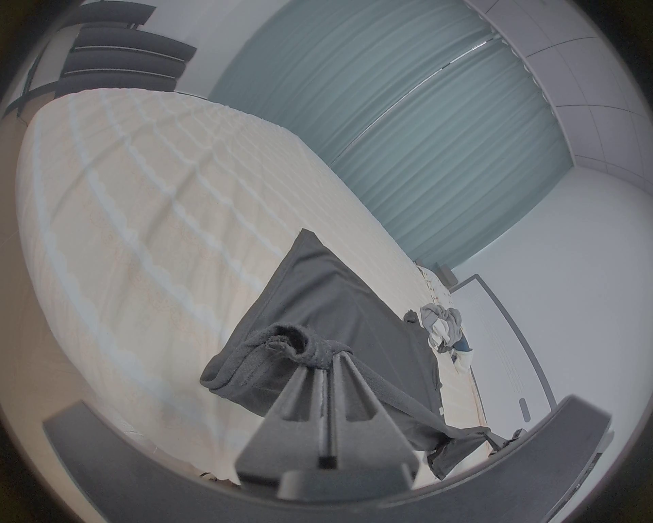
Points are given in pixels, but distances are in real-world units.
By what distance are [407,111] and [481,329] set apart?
1937 millimetres

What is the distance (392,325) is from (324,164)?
118.1 cm

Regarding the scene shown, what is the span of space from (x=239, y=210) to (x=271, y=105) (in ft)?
5.948

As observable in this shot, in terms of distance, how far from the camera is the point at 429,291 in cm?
125.5

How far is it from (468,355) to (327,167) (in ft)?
4.909

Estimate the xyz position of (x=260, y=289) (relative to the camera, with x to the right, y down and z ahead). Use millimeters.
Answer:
(-84, 35, 216)

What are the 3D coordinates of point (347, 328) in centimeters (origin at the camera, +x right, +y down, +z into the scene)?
(3.7, 11.3, 28.8)

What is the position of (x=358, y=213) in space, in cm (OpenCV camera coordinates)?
(17.6, -26.4, 94.0)

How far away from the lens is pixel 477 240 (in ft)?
5.199

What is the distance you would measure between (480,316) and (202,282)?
71.71 inches

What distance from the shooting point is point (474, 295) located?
1.356 metres

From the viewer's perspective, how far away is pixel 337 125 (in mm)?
1345

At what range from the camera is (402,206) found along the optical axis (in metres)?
1.589

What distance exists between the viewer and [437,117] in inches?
44.18

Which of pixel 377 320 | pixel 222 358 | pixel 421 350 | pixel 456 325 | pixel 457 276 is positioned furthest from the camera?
pixel 457 276

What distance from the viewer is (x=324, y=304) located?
0.280m

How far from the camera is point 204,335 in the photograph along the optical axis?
0.447ft

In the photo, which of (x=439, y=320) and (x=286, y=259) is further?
(x=439, y=320)

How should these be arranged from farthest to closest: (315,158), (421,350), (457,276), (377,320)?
(457,276) > (315,158) > (421,350) > (377,320)

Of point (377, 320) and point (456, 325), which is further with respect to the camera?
point (456, 325)

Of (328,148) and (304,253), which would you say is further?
(328,148)

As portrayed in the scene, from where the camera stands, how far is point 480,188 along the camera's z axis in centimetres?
131.3

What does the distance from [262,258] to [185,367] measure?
169mm
